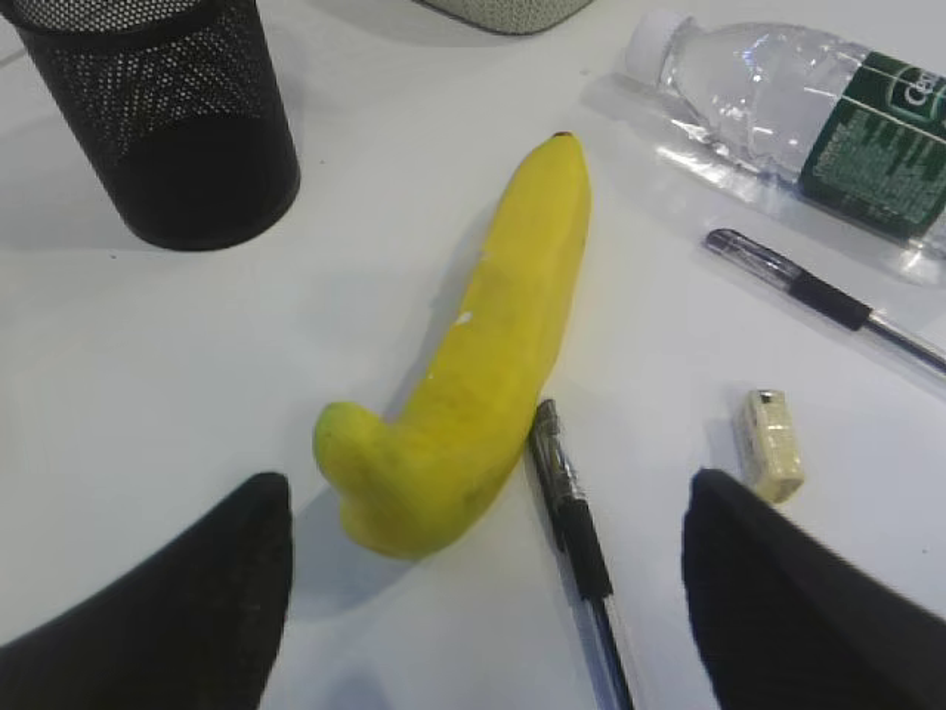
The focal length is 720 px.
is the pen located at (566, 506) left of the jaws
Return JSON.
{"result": false}

